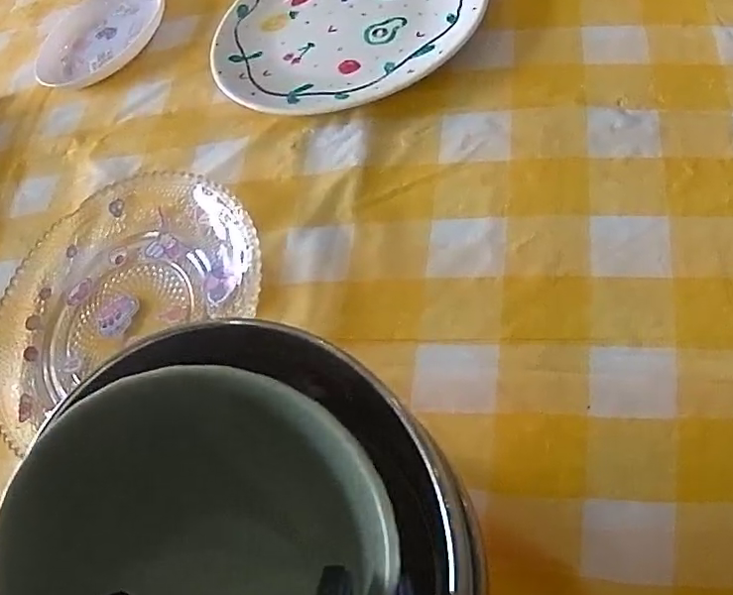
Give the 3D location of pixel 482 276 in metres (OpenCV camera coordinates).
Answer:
(0.044, -0.008, 0.280)

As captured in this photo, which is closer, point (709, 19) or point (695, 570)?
point (695, 570)

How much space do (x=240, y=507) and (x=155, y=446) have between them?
24 millimetres

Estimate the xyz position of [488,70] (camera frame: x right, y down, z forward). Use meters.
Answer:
(0.055, -0.106, 0.330)

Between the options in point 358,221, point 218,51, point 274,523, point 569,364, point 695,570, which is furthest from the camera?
point 218,51

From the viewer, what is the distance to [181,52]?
0.412m

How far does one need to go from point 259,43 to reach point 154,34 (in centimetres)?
9.4

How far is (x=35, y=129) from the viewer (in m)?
0.426

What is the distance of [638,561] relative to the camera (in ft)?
0.699

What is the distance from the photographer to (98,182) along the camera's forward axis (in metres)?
0.375

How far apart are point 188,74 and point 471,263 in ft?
0.696

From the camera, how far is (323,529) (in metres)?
0.152

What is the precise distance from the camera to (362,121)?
33.7 centimetres

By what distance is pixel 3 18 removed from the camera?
20.94 inches

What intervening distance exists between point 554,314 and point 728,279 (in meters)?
0.067

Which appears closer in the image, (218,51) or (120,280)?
(120,280)

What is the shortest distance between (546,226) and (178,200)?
6.60 inches

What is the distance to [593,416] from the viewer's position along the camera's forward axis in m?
0.241

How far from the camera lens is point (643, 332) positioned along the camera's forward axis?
0.818ft

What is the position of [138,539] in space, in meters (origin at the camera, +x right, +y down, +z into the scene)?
(-0.055, 0.056, 0.164)

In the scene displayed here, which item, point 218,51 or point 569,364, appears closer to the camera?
point 569,364

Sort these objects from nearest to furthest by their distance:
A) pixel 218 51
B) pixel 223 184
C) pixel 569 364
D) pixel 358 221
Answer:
pixel 569 364
pixel 358 221
pixel 223 184
pixel 218 51
